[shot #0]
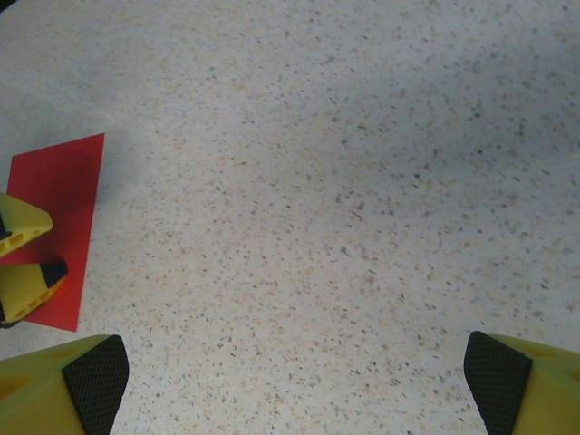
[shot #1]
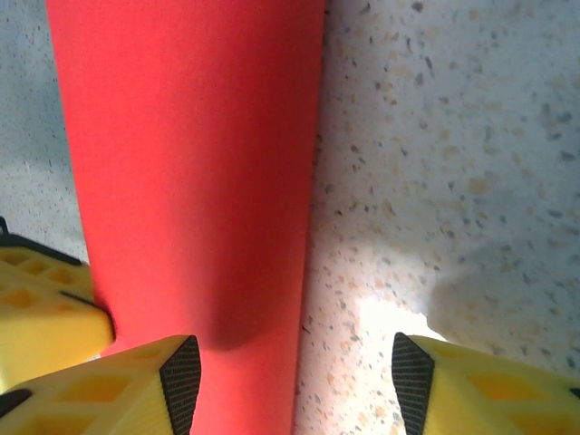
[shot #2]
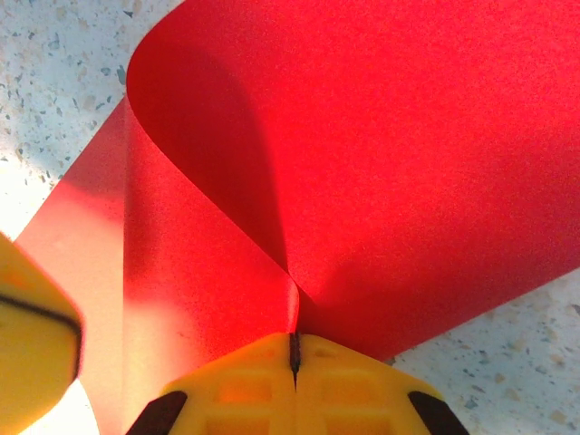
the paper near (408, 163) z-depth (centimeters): 7.5
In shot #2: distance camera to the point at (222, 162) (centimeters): 8.8
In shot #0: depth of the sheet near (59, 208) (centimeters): 37.7
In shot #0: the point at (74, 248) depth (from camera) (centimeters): 35.0
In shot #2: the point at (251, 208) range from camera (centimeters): 8.8
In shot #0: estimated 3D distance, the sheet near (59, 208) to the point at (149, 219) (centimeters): 14.9
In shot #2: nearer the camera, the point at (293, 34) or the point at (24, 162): point at (293, 34)
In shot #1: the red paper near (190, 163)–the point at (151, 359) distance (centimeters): 4.8
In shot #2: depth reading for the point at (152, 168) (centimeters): 9.4
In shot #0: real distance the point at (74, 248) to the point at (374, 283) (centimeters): 30.2
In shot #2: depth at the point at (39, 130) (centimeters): 11.4
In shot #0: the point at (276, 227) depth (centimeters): 23.7
